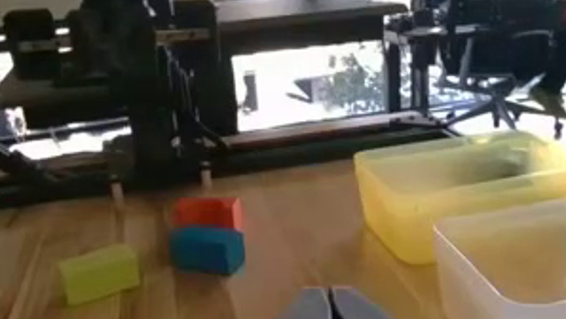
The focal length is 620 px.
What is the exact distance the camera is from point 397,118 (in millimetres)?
875

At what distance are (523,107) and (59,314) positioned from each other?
2771 mm

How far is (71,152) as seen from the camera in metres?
0.833

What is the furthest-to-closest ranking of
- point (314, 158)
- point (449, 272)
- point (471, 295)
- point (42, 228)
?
point (314, 158), point (42, 228), point (449, 272), point (471, 295)

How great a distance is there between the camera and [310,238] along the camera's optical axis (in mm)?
576

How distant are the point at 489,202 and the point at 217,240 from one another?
0.741 feet

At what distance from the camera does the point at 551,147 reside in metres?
0.575

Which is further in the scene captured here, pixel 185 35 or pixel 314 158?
pixel 314 158

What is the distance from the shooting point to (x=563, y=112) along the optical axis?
293.5 centimetres

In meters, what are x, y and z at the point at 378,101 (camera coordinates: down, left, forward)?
(-0.284, -0.478, 3.113)

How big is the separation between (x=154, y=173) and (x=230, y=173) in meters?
0.094

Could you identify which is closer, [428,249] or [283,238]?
[428,249]

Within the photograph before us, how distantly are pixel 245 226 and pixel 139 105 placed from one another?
8.55 inches

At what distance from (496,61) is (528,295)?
2452mm

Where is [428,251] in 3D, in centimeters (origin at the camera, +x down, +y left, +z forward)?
(7.6, -11.9, 50.1)

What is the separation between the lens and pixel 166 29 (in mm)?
572

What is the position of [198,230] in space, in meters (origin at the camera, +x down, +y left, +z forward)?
(0.063, 0.074, 0.536)

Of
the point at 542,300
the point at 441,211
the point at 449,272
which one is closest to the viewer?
the point at 449,272

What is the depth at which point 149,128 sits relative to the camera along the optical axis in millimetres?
734

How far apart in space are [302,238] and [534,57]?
8.084ft

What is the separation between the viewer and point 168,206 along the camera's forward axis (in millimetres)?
683

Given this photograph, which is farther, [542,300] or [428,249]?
[428,249]

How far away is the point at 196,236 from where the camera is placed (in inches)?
20.88
